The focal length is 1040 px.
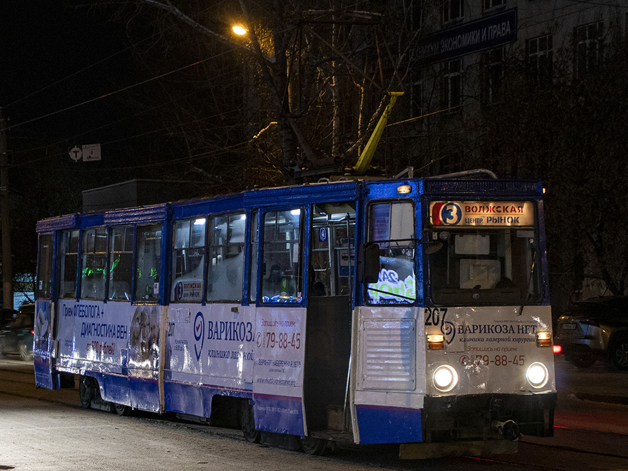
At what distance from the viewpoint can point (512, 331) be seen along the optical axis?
9778mm

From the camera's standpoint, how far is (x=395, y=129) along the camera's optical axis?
1191 inches

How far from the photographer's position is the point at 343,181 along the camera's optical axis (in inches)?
419

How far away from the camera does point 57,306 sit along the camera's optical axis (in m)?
17.0

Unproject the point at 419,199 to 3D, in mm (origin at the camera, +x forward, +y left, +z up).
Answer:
(9767, -986, 340)

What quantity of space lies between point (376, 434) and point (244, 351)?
2.39 meters

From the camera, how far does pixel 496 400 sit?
31.4 ft

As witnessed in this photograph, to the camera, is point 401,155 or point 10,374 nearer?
point 10,374

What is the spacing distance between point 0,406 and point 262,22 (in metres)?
12.8

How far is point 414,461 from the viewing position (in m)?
10.4

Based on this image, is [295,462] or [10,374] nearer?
[295,462]

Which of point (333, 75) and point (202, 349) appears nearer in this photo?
point (202, 349)

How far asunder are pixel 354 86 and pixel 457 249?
62.1 ft

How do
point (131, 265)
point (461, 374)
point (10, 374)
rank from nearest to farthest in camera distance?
point (461, 374), point (131, 265), point (10, 374)

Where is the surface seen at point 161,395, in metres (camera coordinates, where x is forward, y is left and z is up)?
(13.40, 1.96, -2.06)

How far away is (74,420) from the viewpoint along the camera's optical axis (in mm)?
14153

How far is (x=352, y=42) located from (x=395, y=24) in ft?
4.02

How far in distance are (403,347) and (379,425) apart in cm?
76

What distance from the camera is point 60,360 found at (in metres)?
16.6

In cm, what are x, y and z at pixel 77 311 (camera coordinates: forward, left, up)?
(1620, 367, -119)

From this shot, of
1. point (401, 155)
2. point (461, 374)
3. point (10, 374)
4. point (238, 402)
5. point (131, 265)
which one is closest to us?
point (461, 374)

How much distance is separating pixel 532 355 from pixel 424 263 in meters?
1.37

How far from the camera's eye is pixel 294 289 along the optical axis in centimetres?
1089
